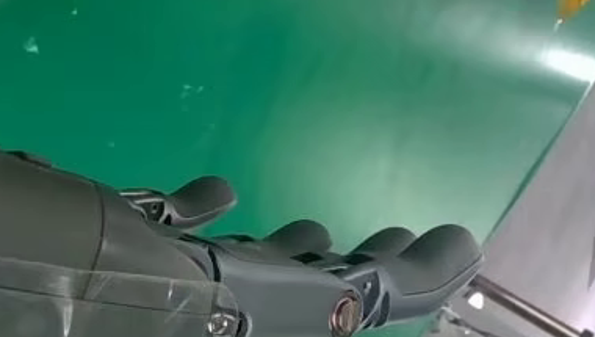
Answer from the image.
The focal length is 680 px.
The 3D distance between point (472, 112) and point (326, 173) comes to 25 cm.
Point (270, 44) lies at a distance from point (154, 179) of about 11 cm.
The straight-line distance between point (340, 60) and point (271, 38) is 8 cm.
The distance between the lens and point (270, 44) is 42 cm.
